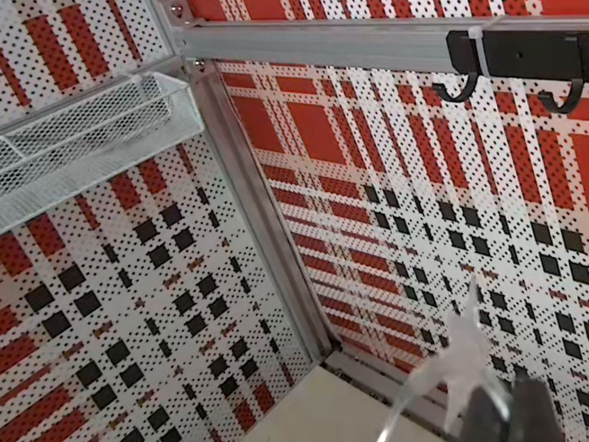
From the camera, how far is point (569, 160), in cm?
Roughly 38.9 centimeters from the viewpoint.
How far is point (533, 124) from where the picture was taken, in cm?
39.7 centimeters.
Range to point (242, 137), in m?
Its depth is about 0.792 meters.
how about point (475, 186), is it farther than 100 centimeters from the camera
no
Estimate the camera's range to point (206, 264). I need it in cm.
I'd say 83.7 centimeters.
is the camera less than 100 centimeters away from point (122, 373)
yes
